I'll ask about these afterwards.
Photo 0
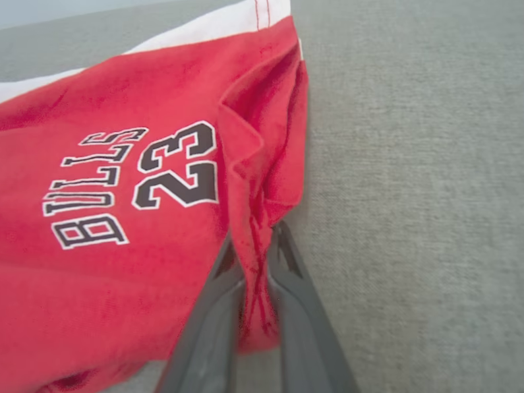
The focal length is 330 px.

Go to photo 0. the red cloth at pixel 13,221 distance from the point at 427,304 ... 16 centimetres.
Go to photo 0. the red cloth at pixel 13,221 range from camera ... 13 centimetres.
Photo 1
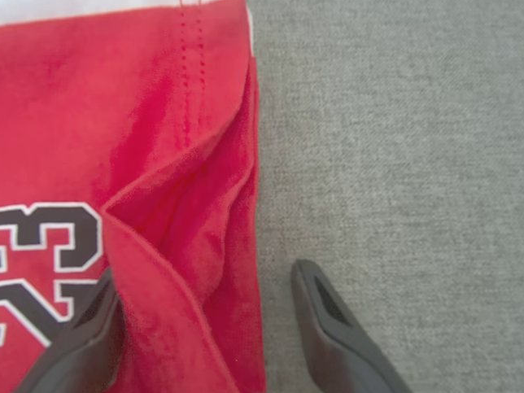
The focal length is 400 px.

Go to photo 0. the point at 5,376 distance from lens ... 10 centimetres.
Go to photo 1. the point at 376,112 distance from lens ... 13 centimetres.
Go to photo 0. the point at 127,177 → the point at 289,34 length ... 11 centimetres.
